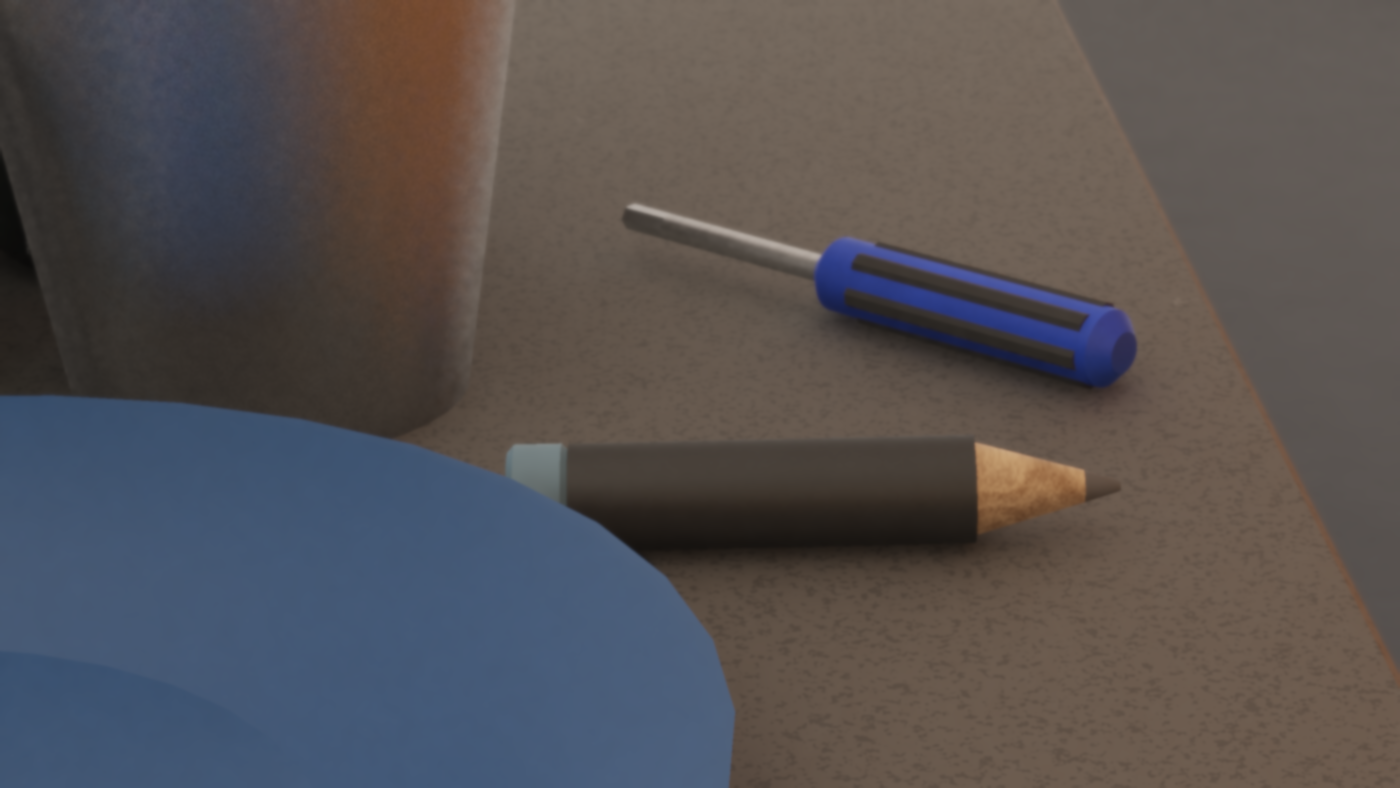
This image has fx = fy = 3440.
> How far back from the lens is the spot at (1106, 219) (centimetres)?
63.2 cm
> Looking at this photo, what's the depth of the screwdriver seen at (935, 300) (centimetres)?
56.5 cm
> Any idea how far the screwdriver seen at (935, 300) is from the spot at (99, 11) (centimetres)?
14.8 cm
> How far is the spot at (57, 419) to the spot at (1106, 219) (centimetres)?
21.8 cm
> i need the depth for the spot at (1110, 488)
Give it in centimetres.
49.4 cm
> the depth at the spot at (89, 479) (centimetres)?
48.7 cm
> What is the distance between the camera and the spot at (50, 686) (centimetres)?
45.3 cm
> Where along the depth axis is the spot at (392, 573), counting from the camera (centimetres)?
45.8 cm
